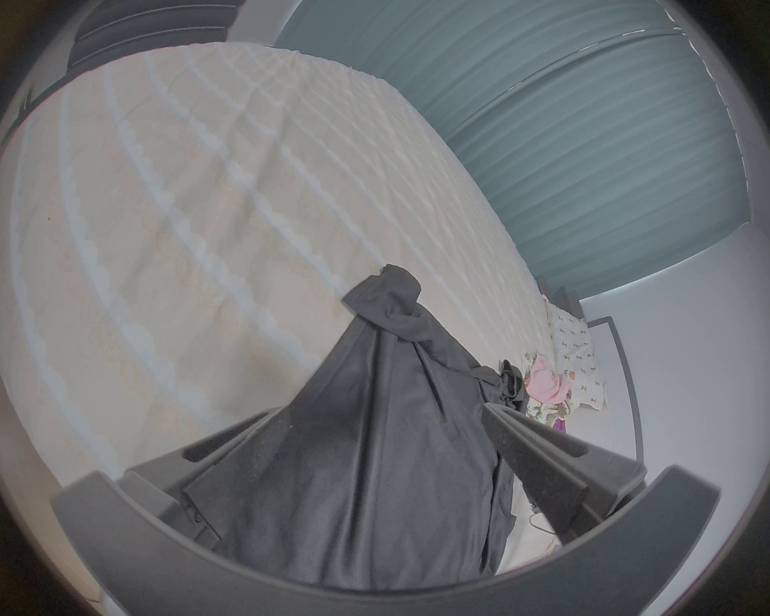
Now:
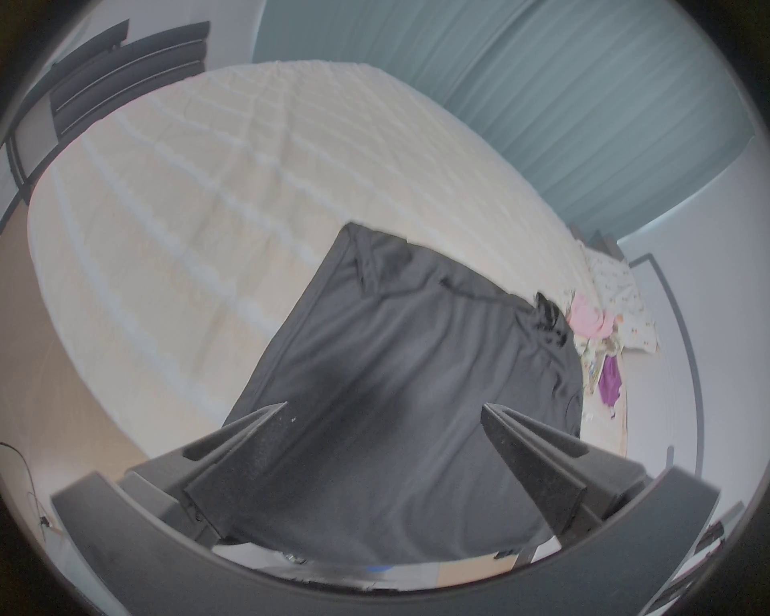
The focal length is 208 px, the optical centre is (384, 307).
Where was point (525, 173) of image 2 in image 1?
[507, 222]
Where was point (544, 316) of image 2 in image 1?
[506, 388]
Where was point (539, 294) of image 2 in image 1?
[505, 361]
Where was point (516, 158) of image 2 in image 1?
[502, 206]
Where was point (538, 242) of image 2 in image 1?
[510, 301]
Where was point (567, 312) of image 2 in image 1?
[526, 376]
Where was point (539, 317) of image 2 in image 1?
[502, 389]
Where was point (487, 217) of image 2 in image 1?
[470, 277]
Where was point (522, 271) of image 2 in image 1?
[492, 337]
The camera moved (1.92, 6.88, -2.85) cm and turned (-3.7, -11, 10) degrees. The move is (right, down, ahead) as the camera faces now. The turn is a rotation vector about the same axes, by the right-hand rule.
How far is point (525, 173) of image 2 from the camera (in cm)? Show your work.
Same point in image 1: (507, 222)
Lens distortion: too large to triangulate
Depth ~ 111.0 cm
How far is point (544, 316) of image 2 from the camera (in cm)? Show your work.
Same point in image 1: (506, 388)
Lens distortion: too large to triangulate
Depth ~ 35.1 cm
